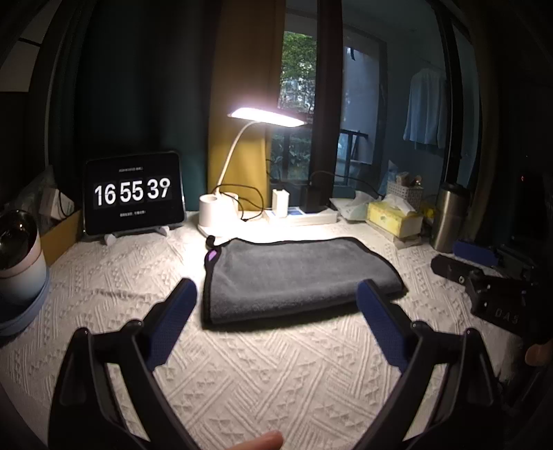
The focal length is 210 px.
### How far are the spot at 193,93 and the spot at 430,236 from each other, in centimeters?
67.6 cm

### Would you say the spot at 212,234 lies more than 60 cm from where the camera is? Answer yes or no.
no

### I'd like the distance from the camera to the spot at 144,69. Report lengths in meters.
0.329 m

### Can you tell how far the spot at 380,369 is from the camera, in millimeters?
164 mm

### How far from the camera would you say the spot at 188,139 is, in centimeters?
45.1 cm

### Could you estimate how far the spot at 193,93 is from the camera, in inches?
15.6 in

